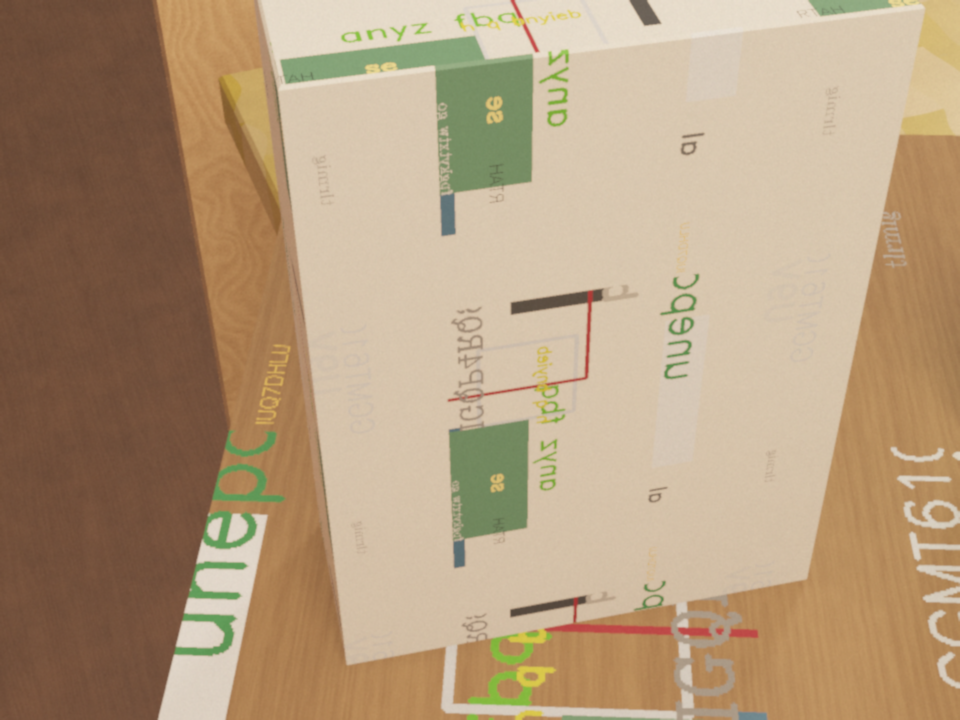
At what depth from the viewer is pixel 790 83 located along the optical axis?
353mm

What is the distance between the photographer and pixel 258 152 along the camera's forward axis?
0.674 m

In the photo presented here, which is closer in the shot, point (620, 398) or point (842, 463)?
point (620, 398)

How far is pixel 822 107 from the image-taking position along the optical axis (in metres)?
0.359

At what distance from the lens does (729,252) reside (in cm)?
38.4

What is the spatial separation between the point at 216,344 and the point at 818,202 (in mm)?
644

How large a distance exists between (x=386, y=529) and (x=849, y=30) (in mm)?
185

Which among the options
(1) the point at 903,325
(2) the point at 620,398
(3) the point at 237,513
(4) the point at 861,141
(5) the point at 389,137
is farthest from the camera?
(1) the point at 903,325

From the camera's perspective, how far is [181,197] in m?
2.159

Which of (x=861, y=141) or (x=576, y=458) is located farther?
(x=576, y=458)

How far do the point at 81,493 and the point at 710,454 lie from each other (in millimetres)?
1404

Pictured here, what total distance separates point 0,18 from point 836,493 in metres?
2.332

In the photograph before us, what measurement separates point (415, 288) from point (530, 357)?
4.1cm

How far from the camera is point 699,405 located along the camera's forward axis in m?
0.419

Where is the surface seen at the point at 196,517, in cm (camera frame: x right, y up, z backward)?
(-32.2, -17.9, -169.9)

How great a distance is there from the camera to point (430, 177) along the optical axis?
0.348 meters

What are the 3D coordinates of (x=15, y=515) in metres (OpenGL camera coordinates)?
(-0.530, -0.177, -1.705)

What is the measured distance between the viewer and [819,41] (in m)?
0.346

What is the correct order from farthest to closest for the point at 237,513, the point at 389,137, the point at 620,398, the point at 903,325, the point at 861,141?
the point at 903,325 → the point at 237,513 → the point at 620,398 → the point at 861,141 → the point at 389,137

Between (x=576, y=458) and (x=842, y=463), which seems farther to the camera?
(x=842, y=463)

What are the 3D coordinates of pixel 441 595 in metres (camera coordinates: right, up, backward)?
(-0.012, -0.071, -0.449)

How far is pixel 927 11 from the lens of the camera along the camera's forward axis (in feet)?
2.494

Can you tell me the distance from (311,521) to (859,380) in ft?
0.687
